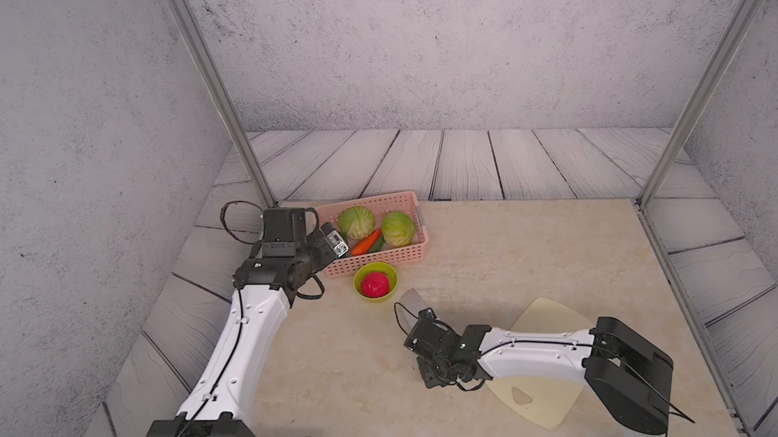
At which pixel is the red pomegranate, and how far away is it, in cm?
(375, 284), 96.7 cm
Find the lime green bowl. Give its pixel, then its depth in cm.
(362, 271), 101.6 cm
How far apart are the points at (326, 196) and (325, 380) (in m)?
0.595
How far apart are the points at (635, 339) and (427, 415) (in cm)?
49.2
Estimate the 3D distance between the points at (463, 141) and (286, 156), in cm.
51.4
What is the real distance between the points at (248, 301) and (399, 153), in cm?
71.2
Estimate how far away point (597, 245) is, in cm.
112.9
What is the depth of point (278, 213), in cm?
60.3
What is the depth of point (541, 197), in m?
1.268
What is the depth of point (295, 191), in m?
1.253
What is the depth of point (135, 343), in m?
0.712
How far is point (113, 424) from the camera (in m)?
0.668
